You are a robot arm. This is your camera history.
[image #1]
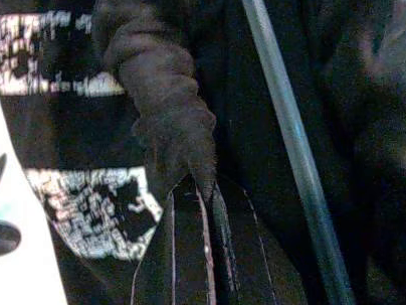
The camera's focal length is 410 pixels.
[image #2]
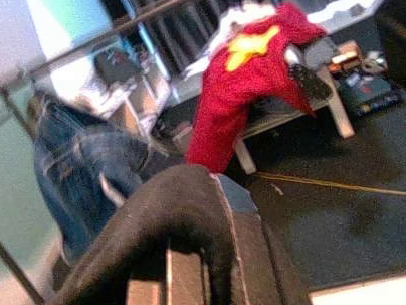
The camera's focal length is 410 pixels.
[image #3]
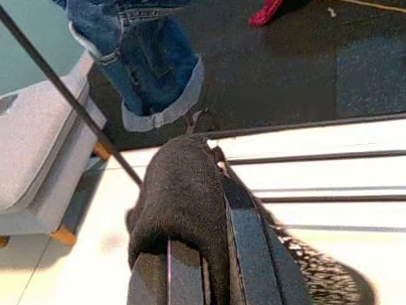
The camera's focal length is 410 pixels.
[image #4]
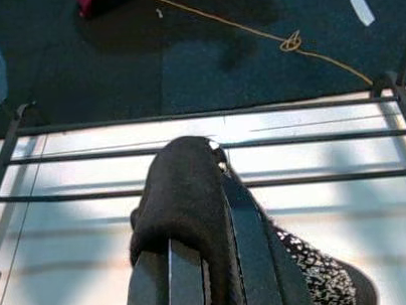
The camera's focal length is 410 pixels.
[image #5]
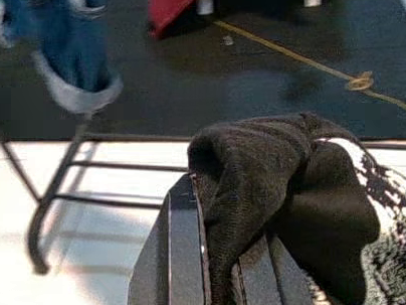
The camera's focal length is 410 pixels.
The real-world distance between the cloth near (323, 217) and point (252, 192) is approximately 3 centimetres.
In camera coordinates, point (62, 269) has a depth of 97 centimetres.
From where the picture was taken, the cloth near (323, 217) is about 10 centimetres away.
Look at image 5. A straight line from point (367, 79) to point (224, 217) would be 132 centimetres long.
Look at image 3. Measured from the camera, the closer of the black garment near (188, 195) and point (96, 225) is the black garment near (188, 195).
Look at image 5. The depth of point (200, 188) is 9 centimetres.
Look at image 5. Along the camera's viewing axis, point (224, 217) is 8 centimetres out.
